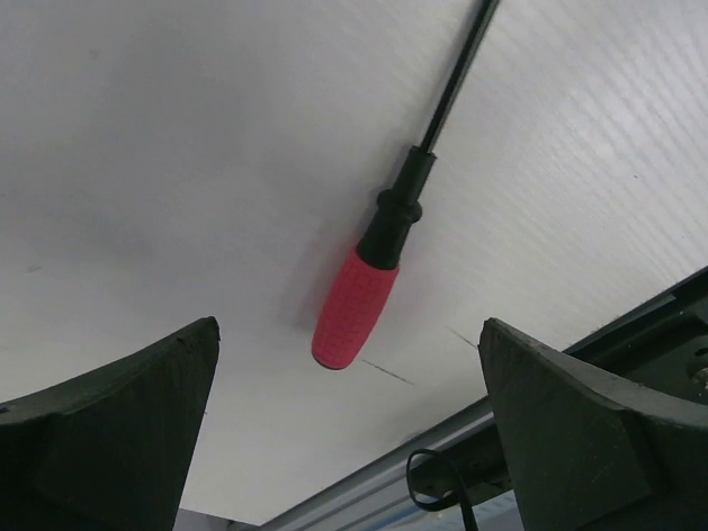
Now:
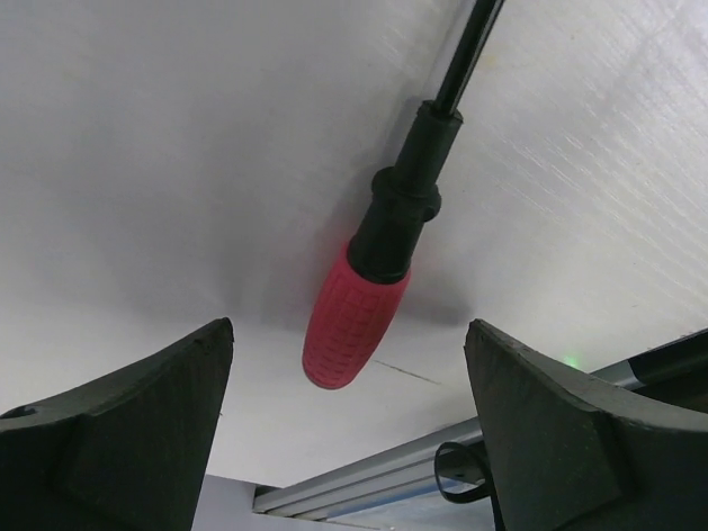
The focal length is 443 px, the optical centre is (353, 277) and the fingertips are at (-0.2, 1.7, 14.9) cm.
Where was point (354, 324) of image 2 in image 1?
[360, 303]
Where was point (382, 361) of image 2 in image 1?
[368, 360]
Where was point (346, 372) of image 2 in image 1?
[350, 350]
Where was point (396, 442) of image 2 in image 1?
[371, 457]
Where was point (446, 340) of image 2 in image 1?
[423, 339]
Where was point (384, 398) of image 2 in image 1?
[367, 402]
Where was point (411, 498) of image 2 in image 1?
[382, 529]
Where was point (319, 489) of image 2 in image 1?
[293, 526]
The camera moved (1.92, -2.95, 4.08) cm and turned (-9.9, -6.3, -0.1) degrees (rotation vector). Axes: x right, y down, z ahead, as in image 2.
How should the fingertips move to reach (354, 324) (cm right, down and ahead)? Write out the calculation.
In image 1: (360, 303)
Lens distortion: small
Corrected for the turn = (360, 303) rotated by (9.9, 6.3, 0.1) degrees = (409, 226)
Disparity in y = 226 - 324 = -98 px
Pixels from centre = 226 - 277 = -51 px
Depth = (focal length * move down - pixels from centre * move ahead) / disparity = (443 * (-2.95) - (-51) * 4.08) / (-98) = (-1306.85 - (-208.08)) / (-98) = -1098.77 / (-98) = 11.2 cm
Right of the camera = (x - centre x) * depth / focal length = (354 - 353) * 11.2 / 443 = 0.0 cm
Down from the camera = (y - centre y) * depth / focal length = (324 - 277) * 11.2 / 443 = 1.2 cm
From the fingertips = (right, down, depth) - fingertips = (0.0, 1.2, 11.2) - (-0.2, 1.7, 14.9) = (0.2, -0.5, -3.7) cm
Is that point where the fingertips would close? no
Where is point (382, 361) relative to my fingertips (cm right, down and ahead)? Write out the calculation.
In image 1: (368, 360)
Lens distortion: small
Corrected for the turn = (368, 360) rotated by (9.9, 6.3, 0.1) degrees = (417, 283)
Disparity in y = 283 - 361 = -78 px
Pixels from centre = 283 - 277 = 6 px
Depth = (focal length * move down - pixels from centre * move ahead) / disparity = (443 * (-2.95) - 6 * 4.08) / (-78) = (-1306.85 - 24.48) / (-78) = -1331.33 / (-78) = 17.1 cm
Right of the camera = (x - centre x) * depth / focal length = (382 - 353) * 17.1 / 443 = 1.1 cm
Down from the camera = (y - centre y) * depth / focal length = (361 - 277) * 17.1 / 443 = 3.2 cm
From the fingertips = (right, down, depth) - fingertips = (1.1, 3.2, 17.1) - (-0.2, 1.7, 14.9) = (1.3, 1.5, 2.2) cm
Is that point where the fingertips would close? no
